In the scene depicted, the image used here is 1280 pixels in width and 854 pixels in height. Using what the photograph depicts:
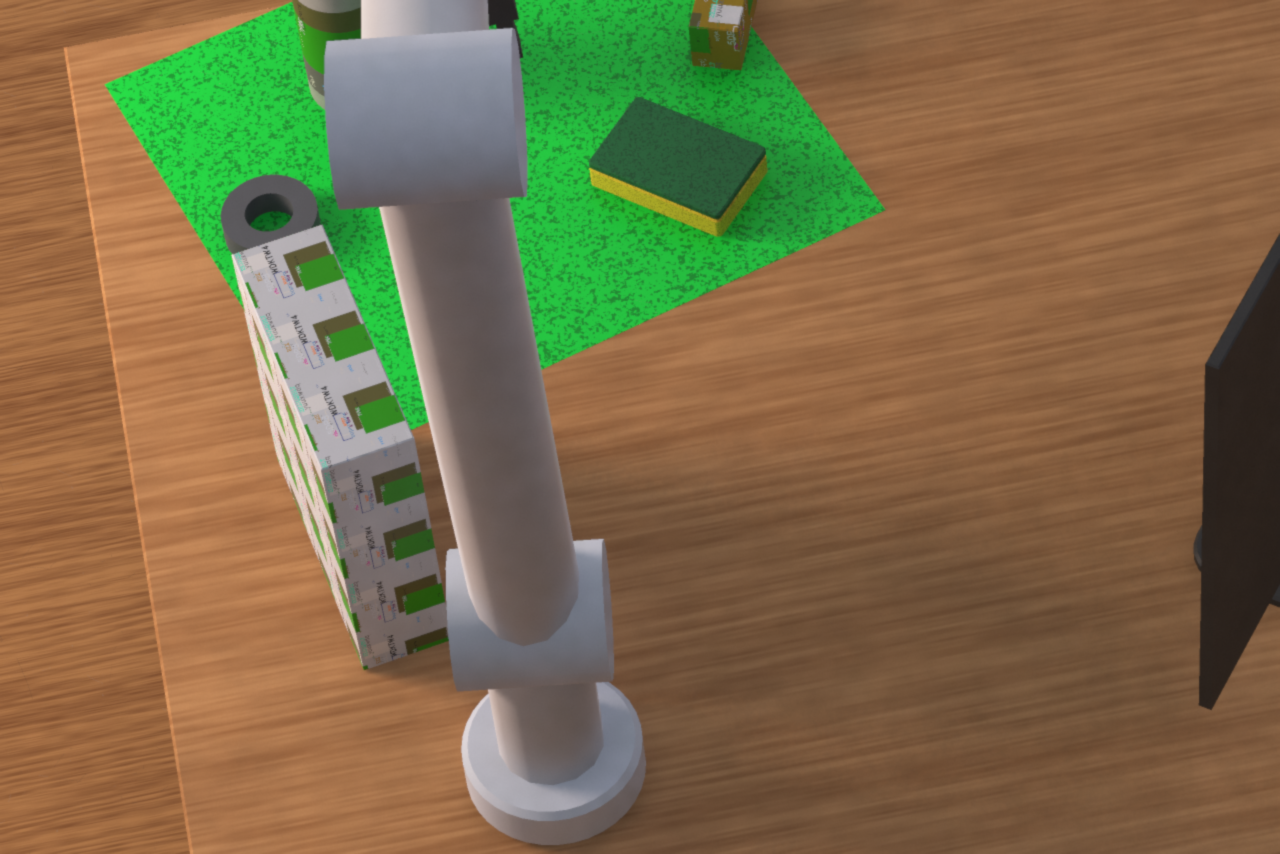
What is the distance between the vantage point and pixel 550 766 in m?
3.063

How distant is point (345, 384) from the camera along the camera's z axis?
9.996 ft

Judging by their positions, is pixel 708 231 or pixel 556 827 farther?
pixel 708 231

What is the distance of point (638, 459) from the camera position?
326.0cm

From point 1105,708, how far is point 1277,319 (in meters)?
0.404

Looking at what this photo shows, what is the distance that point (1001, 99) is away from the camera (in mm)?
3411

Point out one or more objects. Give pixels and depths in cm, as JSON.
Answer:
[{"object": "sponge", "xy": [678, 166], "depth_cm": 336.6}]

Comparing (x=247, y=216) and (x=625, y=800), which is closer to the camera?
(x=625, y=800)

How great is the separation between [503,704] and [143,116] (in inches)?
24.48

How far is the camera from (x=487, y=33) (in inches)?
97.89

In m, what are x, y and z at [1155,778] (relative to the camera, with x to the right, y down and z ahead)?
(0.307, 0.209, 3.092)

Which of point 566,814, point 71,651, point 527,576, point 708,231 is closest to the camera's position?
point 527,576

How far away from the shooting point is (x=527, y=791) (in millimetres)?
3078

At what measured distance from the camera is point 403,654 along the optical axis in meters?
3.182

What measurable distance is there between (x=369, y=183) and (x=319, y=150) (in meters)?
0.959

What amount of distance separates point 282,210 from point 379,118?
943mm

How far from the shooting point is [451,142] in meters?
2.464

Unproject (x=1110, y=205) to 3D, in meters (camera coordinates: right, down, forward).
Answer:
(0.304, -0.143, 3.351)
